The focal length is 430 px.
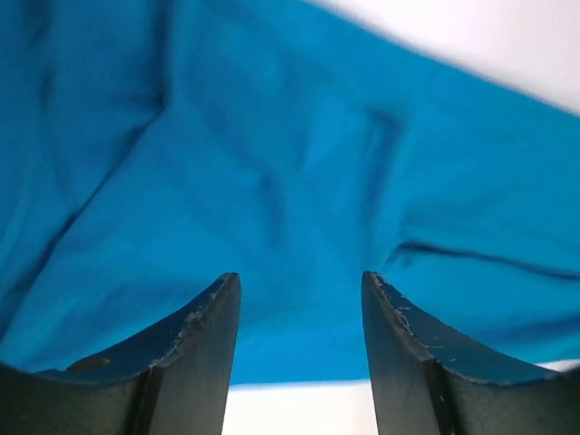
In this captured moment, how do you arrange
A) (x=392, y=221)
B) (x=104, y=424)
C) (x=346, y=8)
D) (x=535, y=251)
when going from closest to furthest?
(x=104, y=424) < (x=346, y=8) < (x=392, y=221) < (x=535, y=251)

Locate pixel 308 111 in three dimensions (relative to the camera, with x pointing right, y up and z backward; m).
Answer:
(0.010, 0.055, -0.228)

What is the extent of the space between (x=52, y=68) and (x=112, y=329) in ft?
0.406

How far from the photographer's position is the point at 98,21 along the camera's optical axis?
17.7cm

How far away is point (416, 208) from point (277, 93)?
117mm

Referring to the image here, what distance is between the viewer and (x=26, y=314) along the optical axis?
0.203 metres

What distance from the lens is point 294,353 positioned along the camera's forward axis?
26.7cm

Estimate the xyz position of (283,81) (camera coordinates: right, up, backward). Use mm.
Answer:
(-3, 67, -217)

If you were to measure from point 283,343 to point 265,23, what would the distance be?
0.175 meters

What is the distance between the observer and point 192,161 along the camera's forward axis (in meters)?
0.212

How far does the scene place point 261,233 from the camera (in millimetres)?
237

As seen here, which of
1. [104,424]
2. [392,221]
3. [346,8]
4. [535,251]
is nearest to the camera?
[104,424]

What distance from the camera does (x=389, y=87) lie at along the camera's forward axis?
24.4cm

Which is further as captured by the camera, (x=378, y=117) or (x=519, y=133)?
(x=519, y=133)

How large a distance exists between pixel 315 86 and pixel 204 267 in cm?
11.1

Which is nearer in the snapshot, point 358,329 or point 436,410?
point 436,410

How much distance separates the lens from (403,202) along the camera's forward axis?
0.267 m

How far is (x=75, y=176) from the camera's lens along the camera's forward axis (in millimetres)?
199

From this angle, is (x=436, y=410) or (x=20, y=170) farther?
(x=20, y=170)

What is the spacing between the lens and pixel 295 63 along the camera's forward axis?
0.218m

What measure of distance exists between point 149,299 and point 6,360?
0.069 m

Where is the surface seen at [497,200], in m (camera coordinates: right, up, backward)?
(0.148, 0.012, -0.304)
